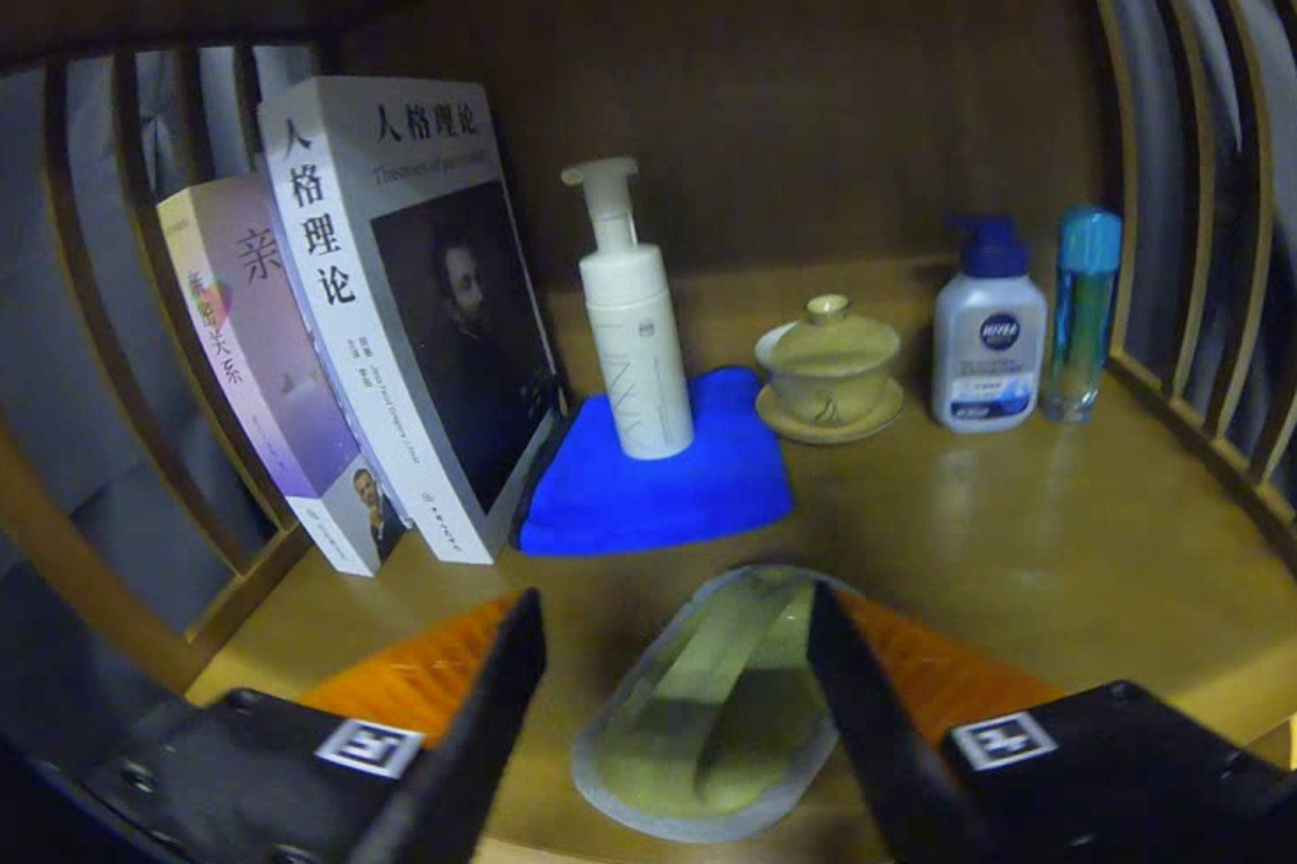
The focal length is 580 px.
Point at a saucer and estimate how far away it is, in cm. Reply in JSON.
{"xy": [788, 426], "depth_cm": 31.9}
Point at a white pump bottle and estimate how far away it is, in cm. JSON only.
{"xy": [624, 276], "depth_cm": 27.3}
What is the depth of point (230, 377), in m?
0.201
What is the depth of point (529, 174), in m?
0.349
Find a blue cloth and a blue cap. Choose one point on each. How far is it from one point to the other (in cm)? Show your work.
Blue cloth: at (617, 506), depth ≈ 27.0 cm
Blue cap: at (1087, 228), depth ≈ 23.6 cm
Difference in the image plane ≈ 28.7 cm
Depth difference = 27.0 − 23.6 = 3.4 cm
Total distance = √(difference in the image plane² + depth difference²) = √(28.7² + 3.4²) = 28.9 cm
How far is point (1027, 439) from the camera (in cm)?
29.0
